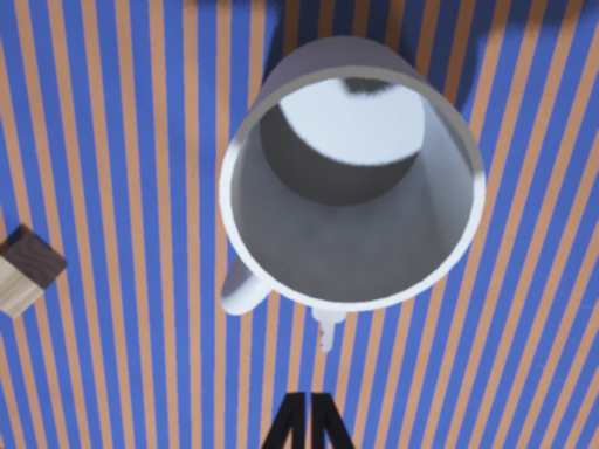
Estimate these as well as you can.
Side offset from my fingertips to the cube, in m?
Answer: left 0.134
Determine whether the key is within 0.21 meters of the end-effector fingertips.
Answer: yes
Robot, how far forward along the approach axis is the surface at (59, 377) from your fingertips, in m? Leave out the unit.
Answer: 0.142
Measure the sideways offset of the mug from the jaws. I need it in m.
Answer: right 0.018
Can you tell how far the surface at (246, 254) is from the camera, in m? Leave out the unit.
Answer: 0.163
